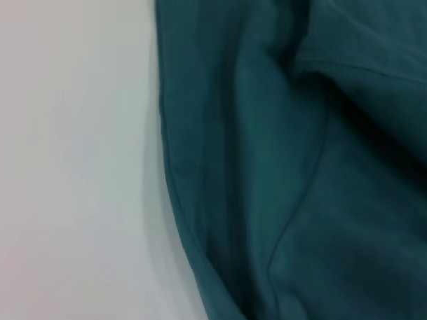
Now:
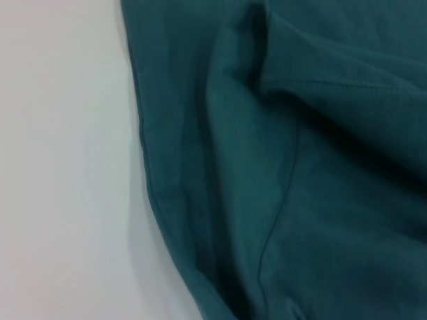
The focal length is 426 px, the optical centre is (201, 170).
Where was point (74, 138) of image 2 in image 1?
[89, 88]
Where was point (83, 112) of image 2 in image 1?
[101, 63]
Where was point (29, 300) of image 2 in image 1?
[21, 248]
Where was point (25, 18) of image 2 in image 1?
out of view
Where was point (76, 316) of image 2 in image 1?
[68, 273]
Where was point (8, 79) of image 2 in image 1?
[27, 16]
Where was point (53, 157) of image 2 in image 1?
[64, 105]
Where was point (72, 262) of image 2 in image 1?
[70, 217]
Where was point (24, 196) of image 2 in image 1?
[29, 140]
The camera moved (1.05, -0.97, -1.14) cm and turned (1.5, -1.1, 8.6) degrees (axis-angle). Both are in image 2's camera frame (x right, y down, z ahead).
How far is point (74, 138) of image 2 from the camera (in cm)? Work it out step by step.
Same point in image 1: (89, 88)
Lens distortion: small
Corrected for the turn = (89, 88) rotated by (-1.5, 1.1, -8.6) degrees = (88, 117)
Disparity in y = 117 - 138 = -21 px
Pixels from centre = 117 - 170 = -53 px
Depth = (focal length × move down - pixels from centre × move ahead) / disparity = (426 × (-0.97) - (-53) × (-1.14)) / (-21) = (-413.22 - 60.42) / (-21) = -473.64 / (-21) = 22.6 cm
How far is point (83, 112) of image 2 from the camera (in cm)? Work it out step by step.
Same point in image 1: (101, 63)
Lens distortion: small
Corrected for the turn = (101, 63) rotated by (-1.5, 1.1, -8.6) degrees = (96, 91)
Disparity in y = 91 - 112 = -21 px
Pixels from centre = 91 - 170 = -79 px
Depth = (focal length × move down - pixels from centre × move ahead) / disparity = (426 × (-0.97) - (-79) × (-1.14)) / (-21) = (-413.22 - 90.06) / (-21) = -503.28 / (-21) = 24.0 cm
